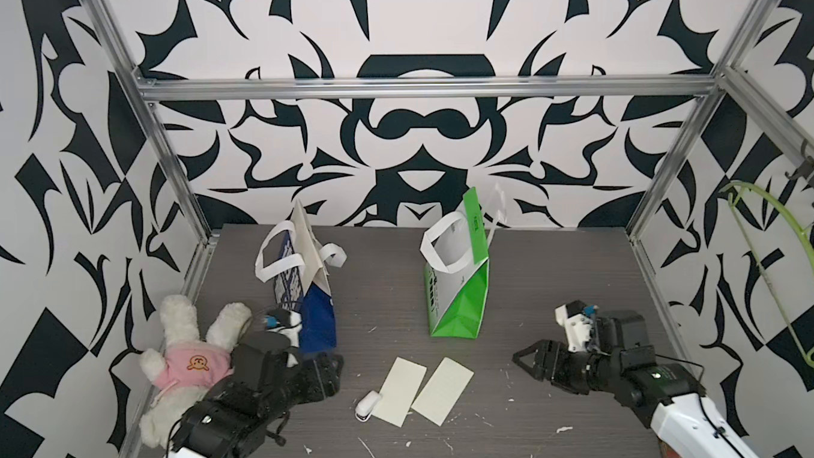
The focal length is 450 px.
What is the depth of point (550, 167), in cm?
113.2
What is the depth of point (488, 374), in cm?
96.1
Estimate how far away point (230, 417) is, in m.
0.528
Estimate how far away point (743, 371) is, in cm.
89.2
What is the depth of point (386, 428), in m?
0.896
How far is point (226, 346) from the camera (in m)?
0.943
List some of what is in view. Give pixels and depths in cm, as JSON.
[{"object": "green hose loop", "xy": [810, 359], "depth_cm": 71.2}]
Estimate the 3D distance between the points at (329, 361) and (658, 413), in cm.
44.3
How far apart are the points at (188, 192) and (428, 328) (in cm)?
69.3
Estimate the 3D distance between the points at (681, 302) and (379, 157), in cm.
80.3
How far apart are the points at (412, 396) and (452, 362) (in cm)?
11.8
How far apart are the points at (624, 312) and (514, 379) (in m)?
0.364
